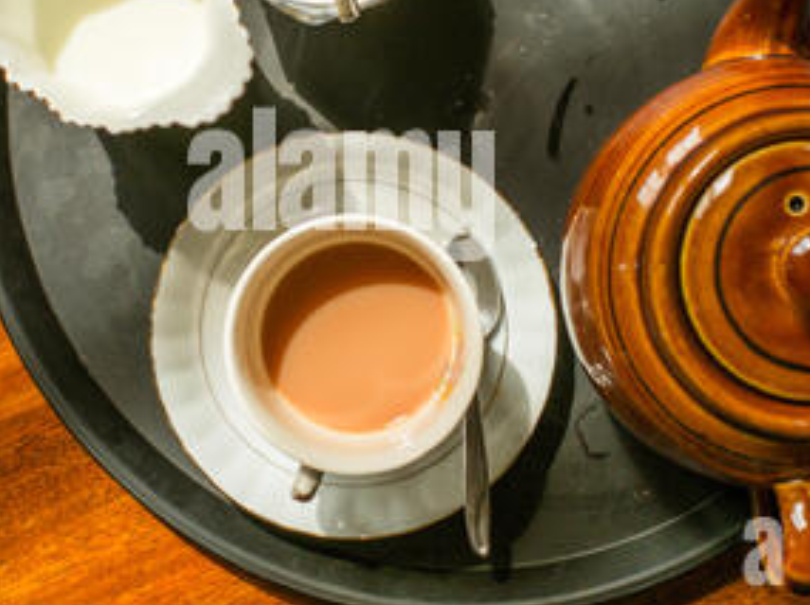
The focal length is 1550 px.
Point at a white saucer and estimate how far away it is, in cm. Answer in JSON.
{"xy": [211, 299], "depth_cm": 55.8}
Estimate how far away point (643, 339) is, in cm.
47.3
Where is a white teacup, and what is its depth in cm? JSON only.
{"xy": [319, 435], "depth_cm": 54.0}
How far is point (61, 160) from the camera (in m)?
0.584
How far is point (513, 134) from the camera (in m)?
0.569
